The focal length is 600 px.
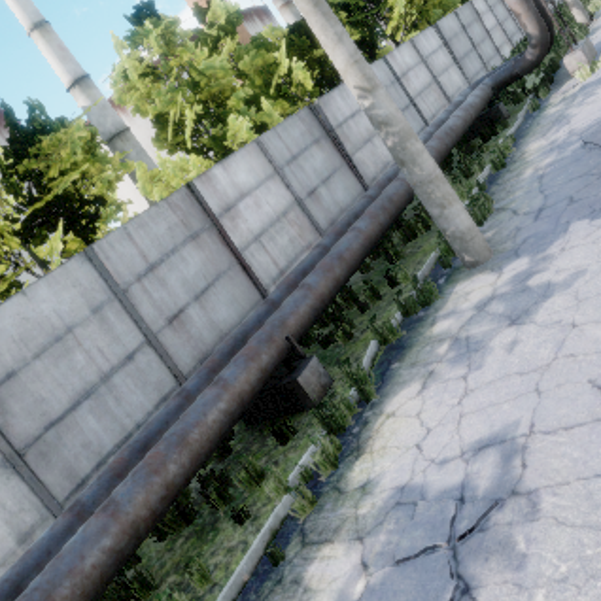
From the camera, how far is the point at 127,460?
751 centimetres

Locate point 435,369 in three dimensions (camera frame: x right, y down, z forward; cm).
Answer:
(161, 80, 744)

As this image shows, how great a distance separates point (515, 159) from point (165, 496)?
10680 millimetres

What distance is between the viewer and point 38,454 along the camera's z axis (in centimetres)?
868

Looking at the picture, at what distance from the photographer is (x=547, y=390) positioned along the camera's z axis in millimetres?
5774

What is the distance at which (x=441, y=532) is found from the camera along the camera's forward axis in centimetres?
501

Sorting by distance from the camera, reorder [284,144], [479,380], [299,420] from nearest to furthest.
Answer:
[479,380], [299,420], [284,144]

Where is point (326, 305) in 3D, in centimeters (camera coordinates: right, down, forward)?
(37, 4, 950)

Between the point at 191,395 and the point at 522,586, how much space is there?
5.17 metres

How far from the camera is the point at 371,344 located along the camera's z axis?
29.3 feet

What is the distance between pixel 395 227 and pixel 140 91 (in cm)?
836

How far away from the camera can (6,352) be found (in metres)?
8.69

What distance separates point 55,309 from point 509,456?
23.1 feet

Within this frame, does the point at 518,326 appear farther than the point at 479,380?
Yes

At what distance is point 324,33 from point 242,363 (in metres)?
4.86

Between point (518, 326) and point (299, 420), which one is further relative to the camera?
point (299, 420)

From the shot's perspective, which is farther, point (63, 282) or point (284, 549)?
point (63, 282)

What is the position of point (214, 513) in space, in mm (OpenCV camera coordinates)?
(-1101, 2628, 7808)

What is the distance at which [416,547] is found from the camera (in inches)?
198

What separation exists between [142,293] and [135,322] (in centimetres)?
56

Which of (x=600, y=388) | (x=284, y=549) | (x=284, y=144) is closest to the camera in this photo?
(x=600, y=388)

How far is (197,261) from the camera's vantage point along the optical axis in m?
11.7

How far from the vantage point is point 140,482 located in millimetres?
6528
